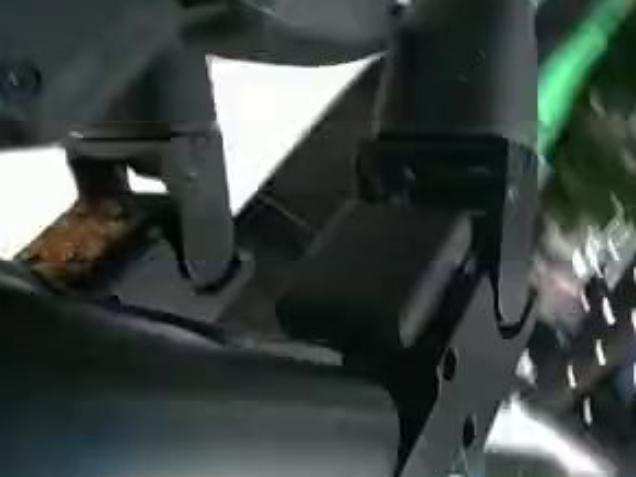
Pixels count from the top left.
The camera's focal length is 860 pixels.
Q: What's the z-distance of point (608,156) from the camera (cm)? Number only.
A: 401.8
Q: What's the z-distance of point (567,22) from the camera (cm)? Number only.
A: 107.4
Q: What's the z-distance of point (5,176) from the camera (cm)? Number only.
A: 33.6
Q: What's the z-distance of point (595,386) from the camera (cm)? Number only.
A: 562.1
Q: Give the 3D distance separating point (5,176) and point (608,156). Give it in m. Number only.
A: 4.002
